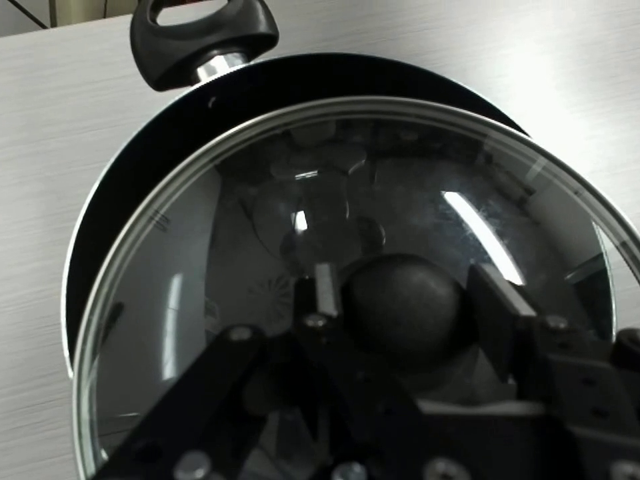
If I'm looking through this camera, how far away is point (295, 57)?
Measured from the camera, point (295, 57) is 10.4 in away.
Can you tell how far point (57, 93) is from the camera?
Seen from the camera, point (57, 93) lies at a depth of 15.0 in.
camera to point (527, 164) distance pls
The camera sees point (527, 164) at a depth of 8.7 in.
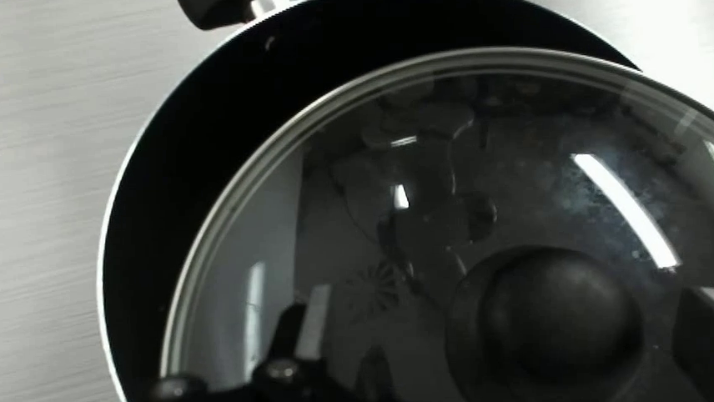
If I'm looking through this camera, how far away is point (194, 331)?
Measured from the camera, point (194, 331) is 8.4 in away.
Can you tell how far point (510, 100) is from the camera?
Seen from the camera, point (510, 100) lies at a depth of 9.6 in.
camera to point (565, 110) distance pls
The camera sees point (565, 110) at a depth of 9.5 in.
